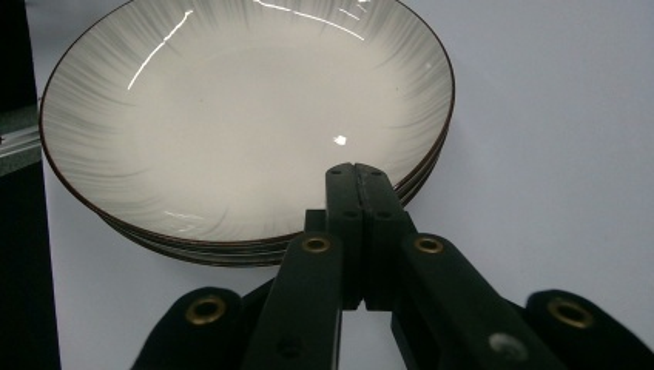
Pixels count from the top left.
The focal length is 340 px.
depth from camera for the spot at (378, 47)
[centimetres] 19.7 cm
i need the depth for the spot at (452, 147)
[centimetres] 18.9 cm
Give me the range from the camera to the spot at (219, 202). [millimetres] 159 mm
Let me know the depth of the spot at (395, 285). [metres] 0.076 m
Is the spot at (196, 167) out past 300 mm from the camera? no
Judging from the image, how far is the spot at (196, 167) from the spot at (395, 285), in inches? 5.1 in
